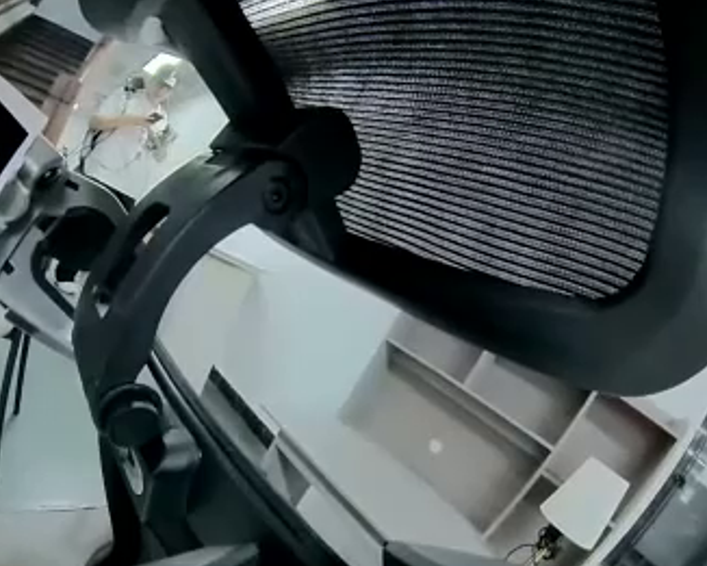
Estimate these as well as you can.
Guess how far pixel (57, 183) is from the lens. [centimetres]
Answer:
17.7 cm.
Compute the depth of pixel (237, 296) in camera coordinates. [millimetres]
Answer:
1438 mm.
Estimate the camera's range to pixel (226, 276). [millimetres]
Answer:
1392 mm.
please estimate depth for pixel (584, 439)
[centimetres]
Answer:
74.4 cm.
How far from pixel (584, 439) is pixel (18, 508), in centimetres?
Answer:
156.7 cm.
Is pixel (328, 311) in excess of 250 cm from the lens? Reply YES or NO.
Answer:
NO.
